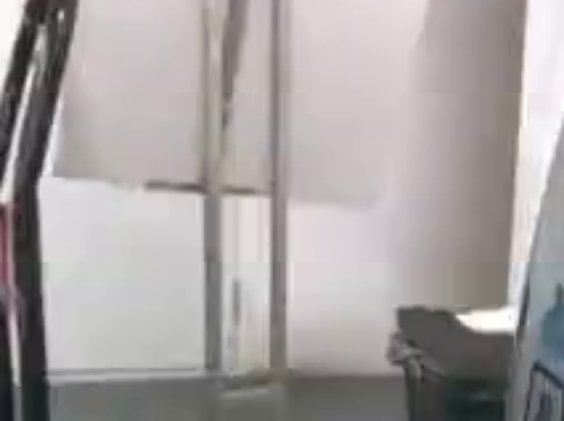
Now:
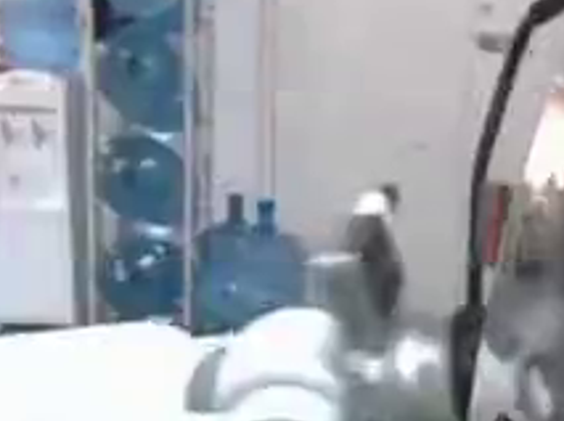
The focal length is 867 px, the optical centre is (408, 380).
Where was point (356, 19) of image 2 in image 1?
out of view
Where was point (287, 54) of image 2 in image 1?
out of view
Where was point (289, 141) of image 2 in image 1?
out of view
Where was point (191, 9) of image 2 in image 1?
out of view
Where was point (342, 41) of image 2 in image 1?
out of view
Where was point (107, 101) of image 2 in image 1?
out of view
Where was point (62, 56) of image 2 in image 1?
out of view
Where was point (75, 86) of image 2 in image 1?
out of view
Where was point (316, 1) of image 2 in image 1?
out of view
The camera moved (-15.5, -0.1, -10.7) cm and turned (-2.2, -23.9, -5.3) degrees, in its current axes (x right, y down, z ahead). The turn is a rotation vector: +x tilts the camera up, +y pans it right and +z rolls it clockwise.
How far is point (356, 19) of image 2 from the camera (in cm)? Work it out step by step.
In image 1: out of view, so can't triangulate
Estimated depth ≈ 317.2 cm
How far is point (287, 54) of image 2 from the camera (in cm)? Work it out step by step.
In image 1: out of view, so can't triangulate
Estimated depth ≈ 318.3 cm
